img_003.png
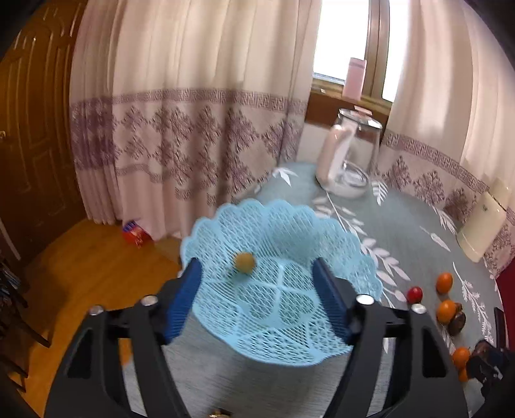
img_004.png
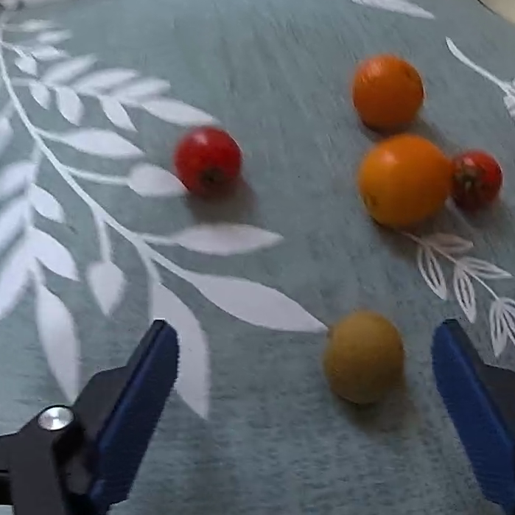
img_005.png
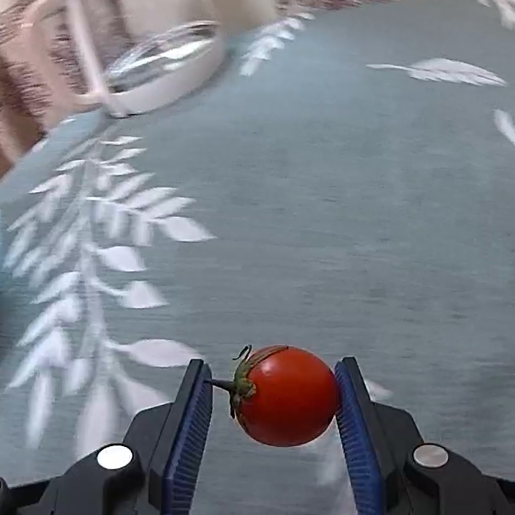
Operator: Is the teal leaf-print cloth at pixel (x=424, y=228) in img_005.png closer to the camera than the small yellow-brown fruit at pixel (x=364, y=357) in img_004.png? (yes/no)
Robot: no
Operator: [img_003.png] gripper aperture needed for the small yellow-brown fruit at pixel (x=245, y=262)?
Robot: approx. 2.6 cm
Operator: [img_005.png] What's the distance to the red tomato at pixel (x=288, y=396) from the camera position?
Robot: approx. 10.6 cm
